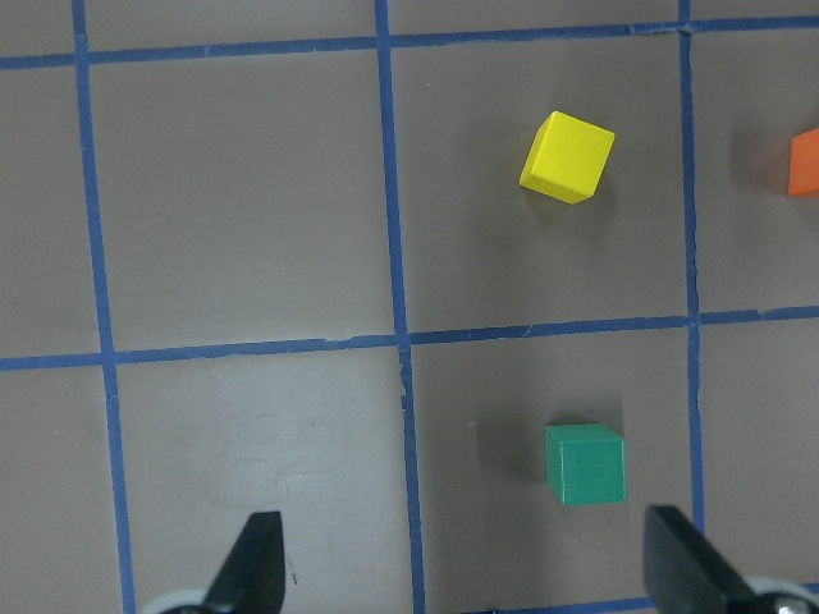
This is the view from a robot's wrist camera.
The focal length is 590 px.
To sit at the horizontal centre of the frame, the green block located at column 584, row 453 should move left.
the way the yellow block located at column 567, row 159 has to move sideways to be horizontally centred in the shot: left.
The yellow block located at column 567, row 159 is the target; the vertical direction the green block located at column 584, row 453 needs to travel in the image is up.
